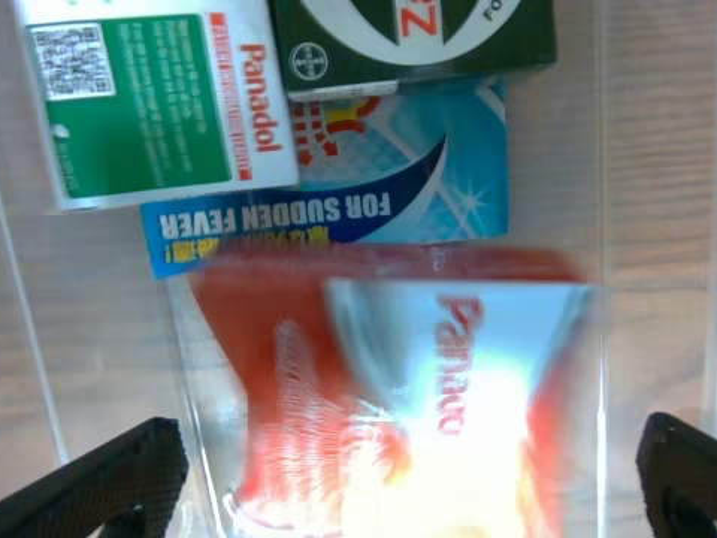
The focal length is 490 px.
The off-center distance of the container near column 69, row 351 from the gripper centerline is 11 centimetres left.
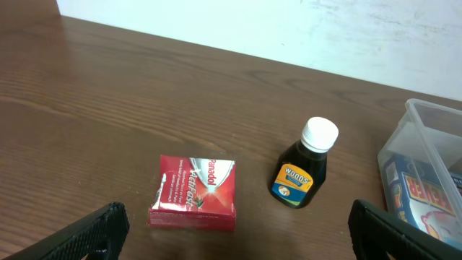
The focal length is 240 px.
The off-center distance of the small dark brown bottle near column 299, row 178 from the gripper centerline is 7 centimetres right.
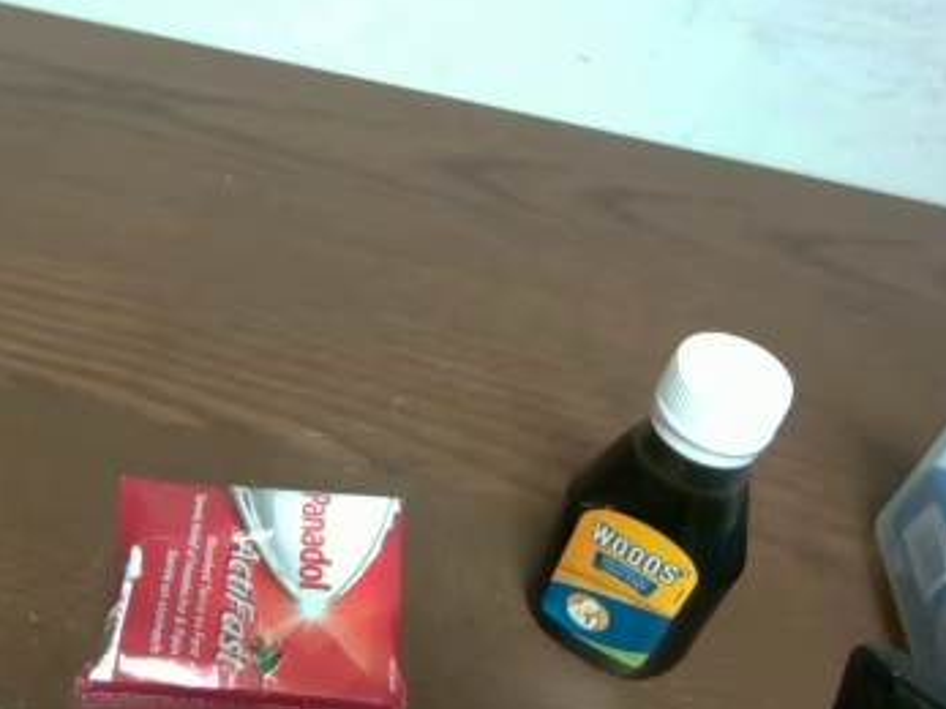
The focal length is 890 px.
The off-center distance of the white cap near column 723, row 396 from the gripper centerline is 8 centimetres right.
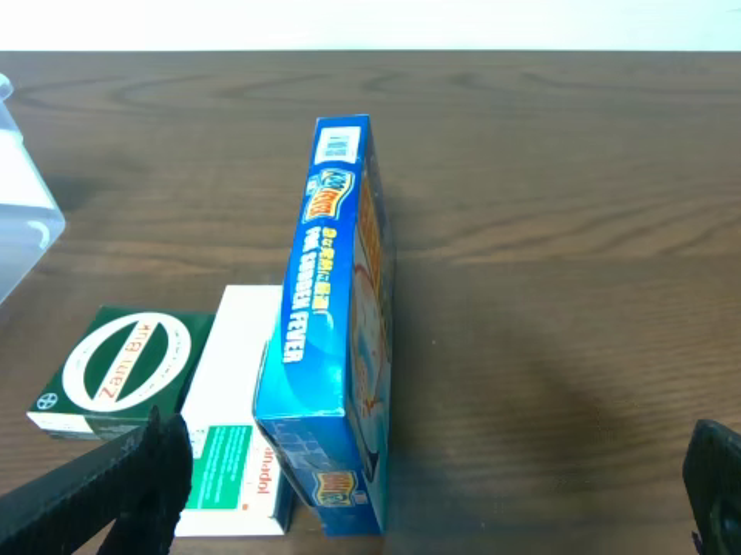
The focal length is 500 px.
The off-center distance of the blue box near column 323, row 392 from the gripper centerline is 3 centimetres left.
